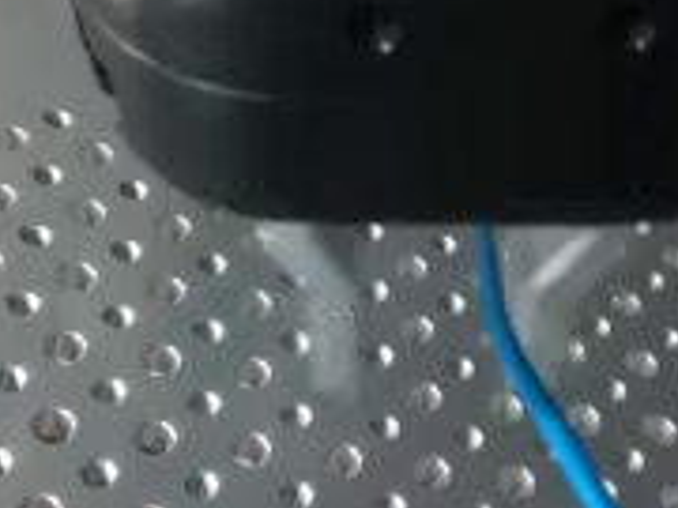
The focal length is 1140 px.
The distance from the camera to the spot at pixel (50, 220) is twenty-six centimetres.
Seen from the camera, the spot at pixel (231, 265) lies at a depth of twenty-seven centimetres.
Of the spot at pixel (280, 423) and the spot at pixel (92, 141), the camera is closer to the spot at pixel (280, 423).
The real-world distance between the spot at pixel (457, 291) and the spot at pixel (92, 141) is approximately ten centimetres.
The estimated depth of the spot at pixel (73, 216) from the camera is twenty-seven centimetres.
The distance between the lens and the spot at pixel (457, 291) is twenty-eight centimetres.
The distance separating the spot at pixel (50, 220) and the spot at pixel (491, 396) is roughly eleven centimetres.
